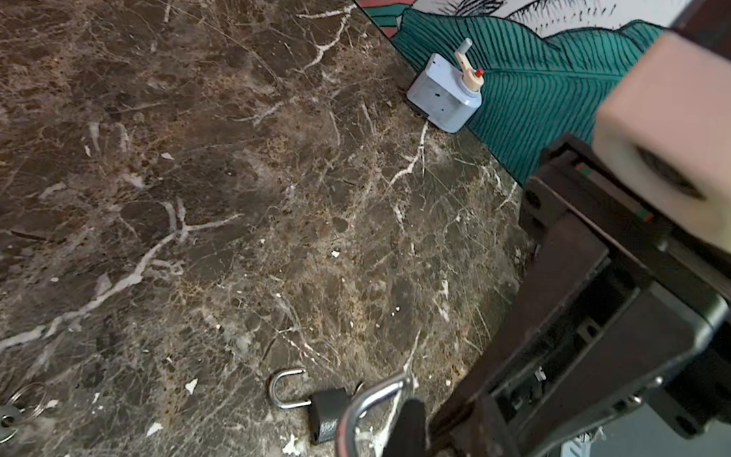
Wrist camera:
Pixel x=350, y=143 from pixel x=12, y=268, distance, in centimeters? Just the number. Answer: 28.8
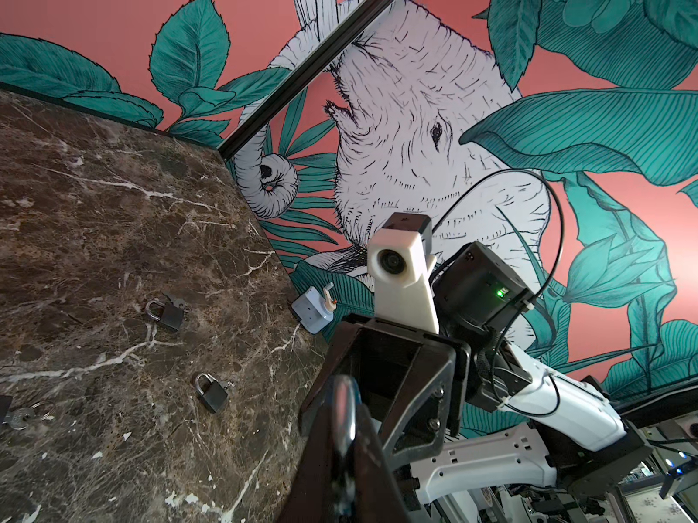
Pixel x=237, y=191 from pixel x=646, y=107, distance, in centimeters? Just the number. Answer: 87.6
